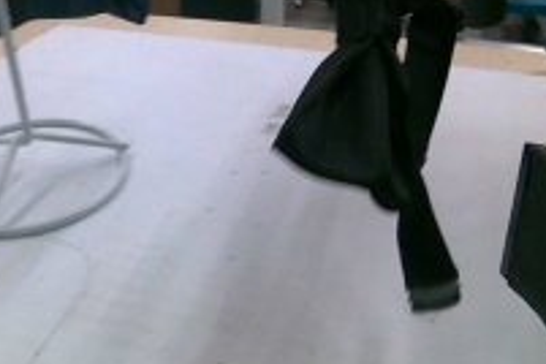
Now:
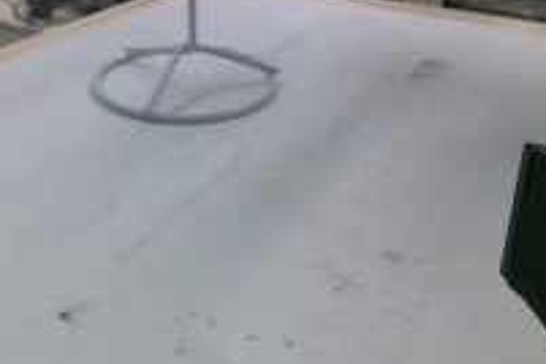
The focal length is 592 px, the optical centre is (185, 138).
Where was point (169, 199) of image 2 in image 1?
[11, 356]
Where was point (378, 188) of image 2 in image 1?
[240, 295]
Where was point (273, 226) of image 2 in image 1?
out of view
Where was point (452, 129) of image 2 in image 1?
[309, 197]
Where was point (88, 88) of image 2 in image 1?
out of view
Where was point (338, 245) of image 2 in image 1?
out of view
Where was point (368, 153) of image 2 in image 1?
[227, 246]
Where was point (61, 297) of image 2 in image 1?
out of view
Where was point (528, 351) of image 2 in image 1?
out of view
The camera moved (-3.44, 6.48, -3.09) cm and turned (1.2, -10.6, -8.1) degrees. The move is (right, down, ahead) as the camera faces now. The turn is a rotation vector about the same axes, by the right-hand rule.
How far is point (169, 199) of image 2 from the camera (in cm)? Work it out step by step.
In image 1: (11, 356)
Lens distortion: small
Without the rotation = (11, 356) rotated by (-1.2, 10.6, 8.1) degrees = (95, 343)
Parallax in y = 343 − 199 = 144 px
Pixels from centre = 343 − 138 = 205 px
Depth = (focal length × move down − pixels from centre × move ahead) ÷ parallax = (592 × 6.48 − 205 × (-3.09)) ÷ 144 = (3836.16 − (-633.45)) ÷ 144 = 4469.61 ÷ 144 = 31.0 cm
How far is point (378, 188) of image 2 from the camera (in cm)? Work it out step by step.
In image 1: (240, 295)
Lens distortion: small
Without the rotation = (240, 295) rotated by (-1.2, 10.6, 8.1) degrees = (329, 328)
Parallax in y = 328 − 188 = 140 px
Pixels from centre = 328 − 138 = 190 px
Depth = (focal length × move down − pixels from centre × move ahead) ÷ parallax = (592 × 6.48 − 190 × (-3.09)) ÷ 140 = (3836.16 − (-587.1)) ÷ 140 = 4423.26 ÷ 140 = 31.6 cm
